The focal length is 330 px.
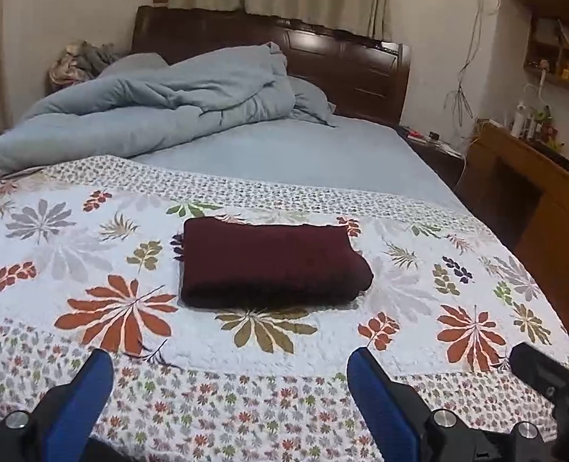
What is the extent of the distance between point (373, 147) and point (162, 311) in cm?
129.6

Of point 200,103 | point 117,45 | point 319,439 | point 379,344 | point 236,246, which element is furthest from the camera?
point 117,45

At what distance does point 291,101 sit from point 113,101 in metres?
0.821

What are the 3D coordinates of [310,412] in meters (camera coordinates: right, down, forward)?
(0.038, 0.218, 0.360)

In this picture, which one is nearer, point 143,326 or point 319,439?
point 319,439

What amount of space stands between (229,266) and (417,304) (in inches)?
13.94

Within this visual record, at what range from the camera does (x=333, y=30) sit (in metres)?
1.834

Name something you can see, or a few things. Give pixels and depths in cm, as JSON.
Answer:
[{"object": "floral quilt", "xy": [27, 325], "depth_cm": 33.1}, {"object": "rumpled grey-blue duvet", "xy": [134, 111], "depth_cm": 106.1}, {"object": "dark wooden headboard", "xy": [342, 58], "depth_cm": 190.0}]

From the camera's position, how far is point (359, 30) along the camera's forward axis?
5.891 ft

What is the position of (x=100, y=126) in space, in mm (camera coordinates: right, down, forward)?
(-550, -337, 867)

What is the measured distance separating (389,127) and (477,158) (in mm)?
791

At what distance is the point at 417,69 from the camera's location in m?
1.995

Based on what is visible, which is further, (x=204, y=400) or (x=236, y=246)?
(x=236, y=246)

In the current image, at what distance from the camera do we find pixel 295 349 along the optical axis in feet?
1.430

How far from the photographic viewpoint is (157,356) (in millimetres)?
372

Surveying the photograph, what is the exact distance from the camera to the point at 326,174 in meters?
1.064

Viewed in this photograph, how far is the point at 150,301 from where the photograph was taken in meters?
0.448

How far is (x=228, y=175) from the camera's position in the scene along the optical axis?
0.949 meters
